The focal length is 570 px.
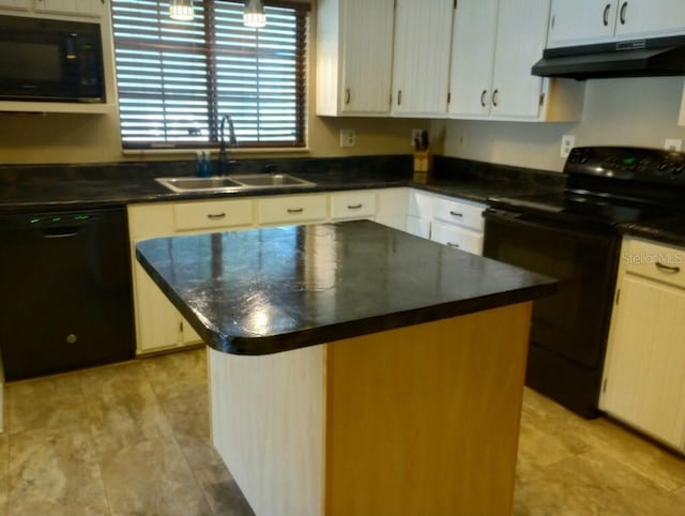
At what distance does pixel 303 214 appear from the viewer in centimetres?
335

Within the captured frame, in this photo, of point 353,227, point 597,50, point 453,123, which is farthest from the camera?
point 453,123

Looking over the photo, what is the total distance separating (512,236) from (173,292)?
1.93 meters

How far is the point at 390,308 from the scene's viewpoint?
1.27m

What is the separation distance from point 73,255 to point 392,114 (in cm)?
219

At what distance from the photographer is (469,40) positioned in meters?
3.35

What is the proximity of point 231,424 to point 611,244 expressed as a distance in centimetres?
170

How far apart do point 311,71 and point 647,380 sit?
2751mm

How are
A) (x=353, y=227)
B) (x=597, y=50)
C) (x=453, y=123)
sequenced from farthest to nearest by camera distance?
(x=453, y=123), (x=597, y=50), (x=353, y=227)

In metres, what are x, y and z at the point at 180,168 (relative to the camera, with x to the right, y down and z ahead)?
(-1.01, -0.56, 3.54)

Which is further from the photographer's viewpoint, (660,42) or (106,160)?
(106,160)

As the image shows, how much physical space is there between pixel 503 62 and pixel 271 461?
251 centimetres

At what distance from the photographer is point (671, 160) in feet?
8.74

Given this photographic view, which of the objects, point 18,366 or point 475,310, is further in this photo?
point 18,366

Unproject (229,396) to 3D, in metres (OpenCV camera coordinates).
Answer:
(-0.38, 0.47, 1.92)

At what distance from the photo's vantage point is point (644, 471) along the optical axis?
2240 millimetres

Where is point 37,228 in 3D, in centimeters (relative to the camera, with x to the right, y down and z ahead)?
(-144, -14, 267)

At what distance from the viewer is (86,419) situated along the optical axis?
2.52 m

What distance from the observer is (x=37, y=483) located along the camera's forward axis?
82.1 inches

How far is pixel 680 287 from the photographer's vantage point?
2207 millimetres

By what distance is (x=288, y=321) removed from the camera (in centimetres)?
119

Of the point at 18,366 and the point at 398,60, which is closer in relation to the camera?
the point at 18,366

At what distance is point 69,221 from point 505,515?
229 centimetres
